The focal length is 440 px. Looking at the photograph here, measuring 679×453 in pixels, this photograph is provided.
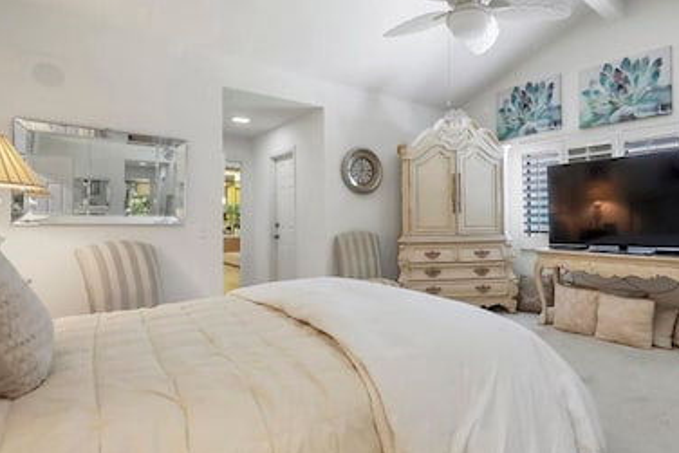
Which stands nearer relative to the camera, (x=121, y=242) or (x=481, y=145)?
(x=121, y=242)

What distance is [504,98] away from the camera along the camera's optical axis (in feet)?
15.5

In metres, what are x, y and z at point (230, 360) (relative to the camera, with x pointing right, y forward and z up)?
(-0.28, 1.32, -0.36)

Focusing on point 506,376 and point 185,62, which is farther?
point 185,62

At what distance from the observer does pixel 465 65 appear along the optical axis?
4.44m

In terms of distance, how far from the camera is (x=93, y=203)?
11.2 feet

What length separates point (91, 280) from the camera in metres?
3.17

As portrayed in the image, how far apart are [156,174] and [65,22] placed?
1.10m

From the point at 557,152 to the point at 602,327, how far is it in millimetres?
1826

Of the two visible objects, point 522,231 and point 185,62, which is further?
point 522,231

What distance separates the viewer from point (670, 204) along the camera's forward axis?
294cm

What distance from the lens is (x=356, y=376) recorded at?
1.17 m

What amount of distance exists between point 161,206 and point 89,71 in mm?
1013

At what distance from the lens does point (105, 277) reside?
319cm

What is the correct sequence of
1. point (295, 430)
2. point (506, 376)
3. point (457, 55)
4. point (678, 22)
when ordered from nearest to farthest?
1. point (295, 430)
2. point (506, 376)
3. point (678, 22)
4. point (457, 55)

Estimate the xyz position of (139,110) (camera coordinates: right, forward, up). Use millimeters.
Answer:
(-1374, 3528, 849)

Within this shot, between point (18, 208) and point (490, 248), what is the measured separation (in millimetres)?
3667

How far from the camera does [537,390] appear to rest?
1300 millimetres

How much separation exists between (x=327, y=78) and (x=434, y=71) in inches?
44.0

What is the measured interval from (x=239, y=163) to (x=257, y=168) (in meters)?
0.28

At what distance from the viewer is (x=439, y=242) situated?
4.31 meters

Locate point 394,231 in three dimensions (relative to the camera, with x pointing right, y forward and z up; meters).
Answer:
(0.67, 4.94, -0.05)

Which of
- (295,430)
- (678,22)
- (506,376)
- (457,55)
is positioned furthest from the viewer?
(457,55)
